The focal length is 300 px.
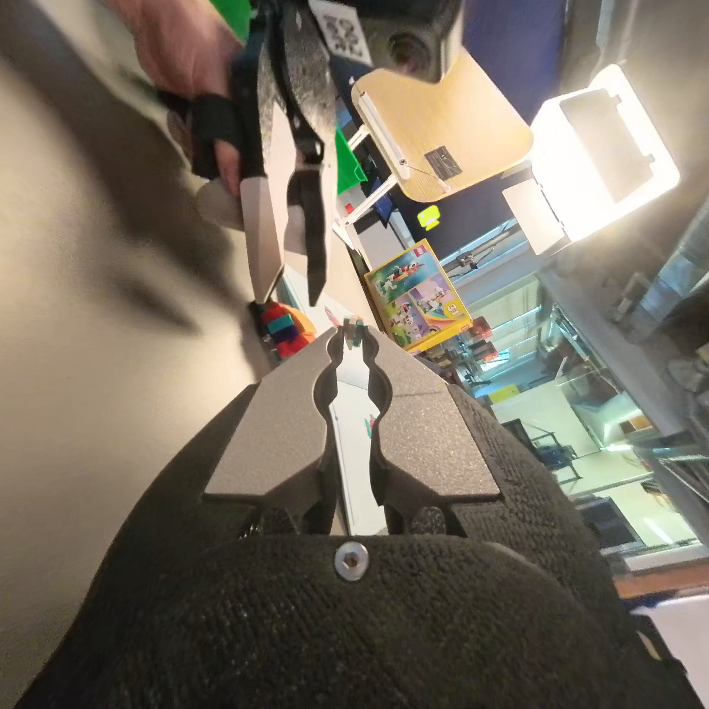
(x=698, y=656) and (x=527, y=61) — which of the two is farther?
(x=698, y=656)

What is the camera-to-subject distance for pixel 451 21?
0.142 m

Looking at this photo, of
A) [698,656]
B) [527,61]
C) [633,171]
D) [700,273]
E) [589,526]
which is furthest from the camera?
[698,656]

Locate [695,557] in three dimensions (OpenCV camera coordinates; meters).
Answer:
(4.629, 2.757, 4.042)

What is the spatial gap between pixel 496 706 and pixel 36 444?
0.387 ft

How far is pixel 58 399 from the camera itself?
9.2cm

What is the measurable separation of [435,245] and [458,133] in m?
1.843

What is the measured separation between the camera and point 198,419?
13.2 centimetres

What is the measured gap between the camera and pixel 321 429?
8.0 cm

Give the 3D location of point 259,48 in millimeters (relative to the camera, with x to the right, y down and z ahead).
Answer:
(-44, -143, 139)

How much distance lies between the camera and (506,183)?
1.938 metres

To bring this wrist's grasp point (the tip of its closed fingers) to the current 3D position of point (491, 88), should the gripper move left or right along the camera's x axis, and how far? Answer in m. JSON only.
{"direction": "right", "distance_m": 0.254}

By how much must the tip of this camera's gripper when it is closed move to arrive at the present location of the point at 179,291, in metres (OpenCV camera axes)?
(-0.092, -0.020, 0.003)

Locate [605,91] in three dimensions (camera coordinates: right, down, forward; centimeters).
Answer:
(37.6, -39.4, 44.5)

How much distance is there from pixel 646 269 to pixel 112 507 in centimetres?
505.9

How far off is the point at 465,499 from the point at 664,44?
12.380ft

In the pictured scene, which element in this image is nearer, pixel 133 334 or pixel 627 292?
pixel 133 334

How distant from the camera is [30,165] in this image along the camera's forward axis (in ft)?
0.391

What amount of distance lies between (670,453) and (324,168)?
18.909 feet

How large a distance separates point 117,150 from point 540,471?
0.245m

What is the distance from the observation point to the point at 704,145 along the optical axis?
2.356 m

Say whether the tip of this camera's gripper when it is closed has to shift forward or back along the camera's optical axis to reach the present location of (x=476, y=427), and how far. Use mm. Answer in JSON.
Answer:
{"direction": "back", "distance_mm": 73}

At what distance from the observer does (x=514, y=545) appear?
56 millimetres

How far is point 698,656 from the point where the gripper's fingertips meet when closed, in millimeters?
7282

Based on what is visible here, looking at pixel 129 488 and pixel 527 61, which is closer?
pixel 129 488

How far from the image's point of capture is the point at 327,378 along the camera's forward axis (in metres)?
0.102

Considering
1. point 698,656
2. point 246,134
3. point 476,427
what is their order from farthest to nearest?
point 698,656 → point 246,134 → point 476,427
